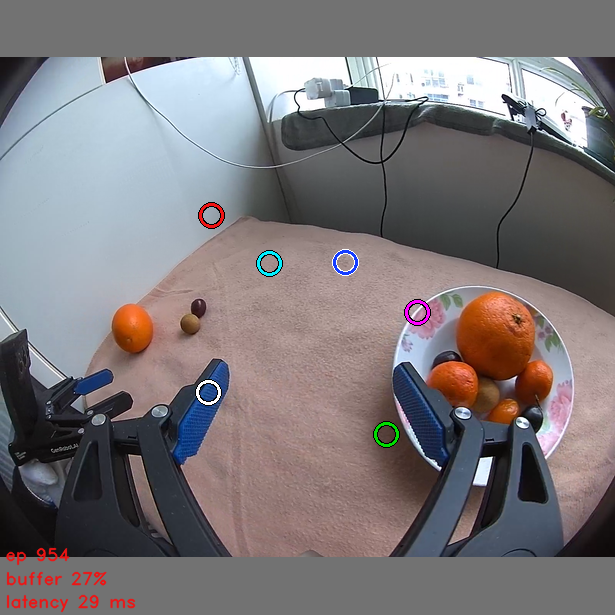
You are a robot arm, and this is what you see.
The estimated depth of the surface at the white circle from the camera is 8.7 centimetres.
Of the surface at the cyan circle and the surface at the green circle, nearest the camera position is the surface at the green circle.
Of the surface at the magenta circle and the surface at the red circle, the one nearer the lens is the surface at the magenta circle.
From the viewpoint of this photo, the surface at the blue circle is 29.5 centimetres away.
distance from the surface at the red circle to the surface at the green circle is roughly 44.5 centimetres
